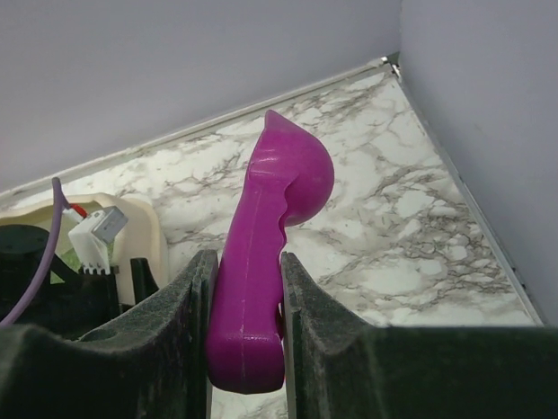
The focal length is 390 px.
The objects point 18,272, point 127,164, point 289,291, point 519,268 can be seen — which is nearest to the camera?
point 289,291

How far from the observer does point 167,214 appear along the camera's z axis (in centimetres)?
68.8

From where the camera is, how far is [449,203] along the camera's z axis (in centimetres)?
59.3

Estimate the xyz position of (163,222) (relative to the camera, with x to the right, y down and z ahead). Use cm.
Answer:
(-20.3, 2.3, 68.1)

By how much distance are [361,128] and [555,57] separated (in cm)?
33.3

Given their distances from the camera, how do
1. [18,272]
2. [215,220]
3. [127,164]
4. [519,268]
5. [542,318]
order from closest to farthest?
1. [18,272]
2. [542,318]
3. [519,268]
4. [215,220]
5. [127,164]

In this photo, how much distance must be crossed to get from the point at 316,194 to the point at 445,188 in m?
0.461

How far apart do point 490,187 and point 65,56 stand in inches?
26.28

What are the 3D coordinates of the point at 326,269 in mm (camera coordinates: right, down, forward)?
(70, 89, 584)

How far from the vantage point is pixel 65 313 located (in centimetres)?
36.2

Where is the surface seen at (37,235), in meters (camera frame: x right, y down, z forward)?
(-0.223, 0.024, 0.348)

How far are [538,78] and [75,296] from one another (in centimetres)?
51.5

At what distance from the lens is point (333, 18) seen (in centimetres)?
65.8

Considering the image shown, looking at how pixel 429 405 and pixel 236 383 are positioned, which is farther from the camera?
pixel 236 383

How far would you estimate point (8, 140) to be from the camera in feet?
2.283

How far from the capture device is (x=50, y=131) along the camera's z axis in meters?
0.705

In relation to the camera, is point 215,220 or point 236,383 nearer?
point 236,383

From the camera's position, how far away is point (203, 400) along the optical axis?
103mm

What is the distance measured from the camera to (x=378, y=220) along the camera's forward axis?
602 millimetres

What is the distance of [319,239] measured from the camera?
60.8cm

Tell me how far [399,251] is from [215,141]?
1.279 feet

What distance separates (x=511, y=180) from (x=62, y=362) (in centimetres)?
57.2

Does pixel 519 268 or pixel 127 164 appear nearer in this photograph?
pixel 519 268
